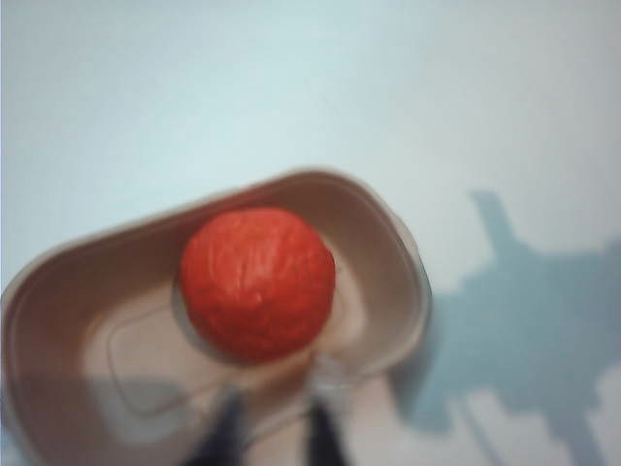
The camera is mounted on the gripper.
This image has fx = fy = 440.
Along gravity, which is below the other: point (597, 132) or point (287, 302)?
Point (597, 132)
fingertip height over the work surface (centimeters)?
13.6 cm
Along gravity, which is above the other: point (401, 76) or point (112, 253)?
Point (112, 253)
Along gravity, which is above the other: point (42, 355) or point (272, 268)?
Point (272, 268)
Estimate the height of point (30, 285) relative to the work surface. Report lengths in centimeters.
4.2 cm
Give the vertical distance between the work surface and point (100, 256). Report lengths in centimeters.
3.7 cm
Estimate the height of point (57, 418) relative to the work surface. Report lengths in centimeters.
2.5 cm
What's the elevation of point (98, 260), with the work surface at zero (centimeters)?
3.5 cm
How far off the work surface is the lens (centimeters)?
23.8 cm
